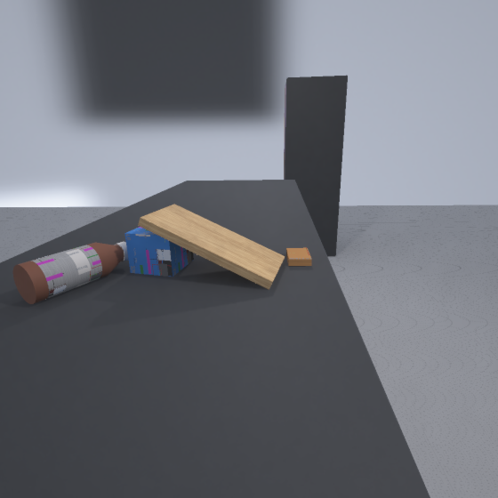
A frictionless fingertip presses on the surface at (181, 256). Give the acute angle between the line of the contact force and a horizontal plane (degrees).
0
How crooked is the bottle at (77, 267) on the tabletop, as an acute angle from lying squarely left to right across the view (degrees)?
58
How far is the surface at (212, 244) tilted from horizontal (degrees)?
23
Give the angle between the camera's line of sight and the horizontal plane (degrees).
18
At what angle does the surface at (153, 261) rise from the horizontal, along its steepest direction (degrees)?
90
